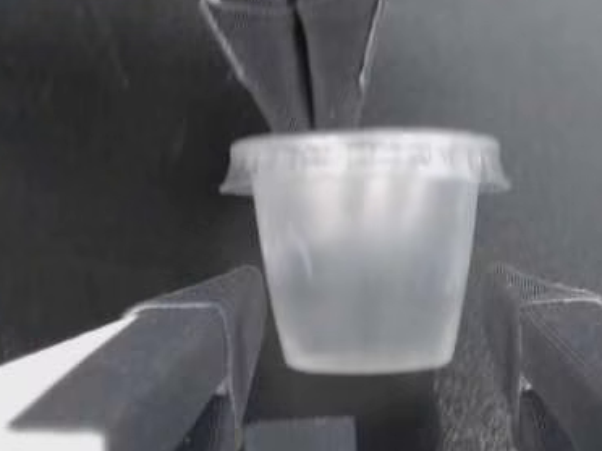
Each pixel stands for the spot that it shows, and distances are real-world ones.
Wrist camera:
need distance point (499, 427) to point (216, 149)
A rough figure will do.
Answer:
~7 cm
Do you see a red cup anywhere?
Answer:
no
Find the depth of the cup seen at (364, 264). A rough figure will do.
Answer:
~14 cm
